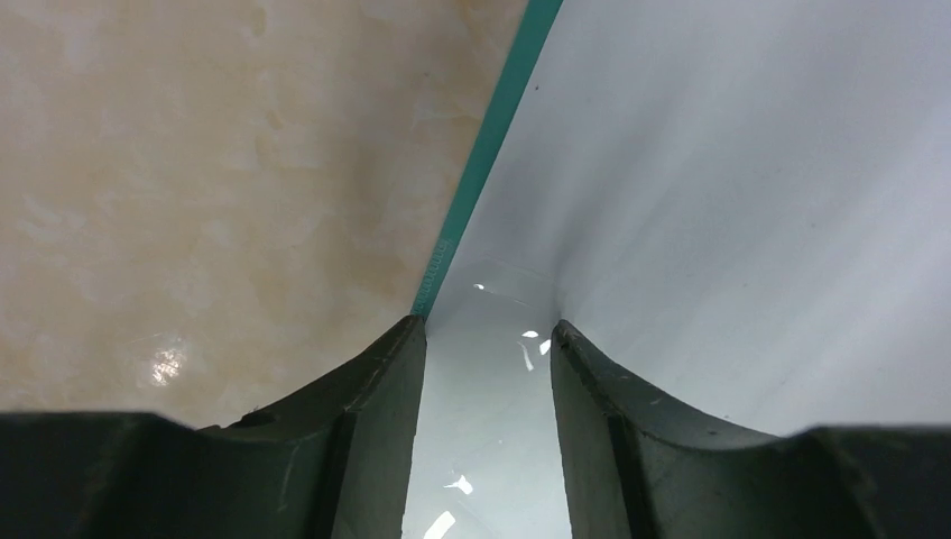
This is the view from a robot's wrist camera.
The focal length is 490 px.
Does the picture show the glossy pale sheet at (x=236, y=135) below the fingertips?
no
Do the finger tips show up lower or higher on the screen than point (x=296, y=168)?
lower
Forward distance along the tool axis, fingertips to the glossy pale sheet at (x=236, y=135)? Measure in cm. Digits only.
3.0
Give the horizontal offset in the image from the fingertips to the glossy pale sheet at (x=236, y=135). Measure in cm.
left: 6.7
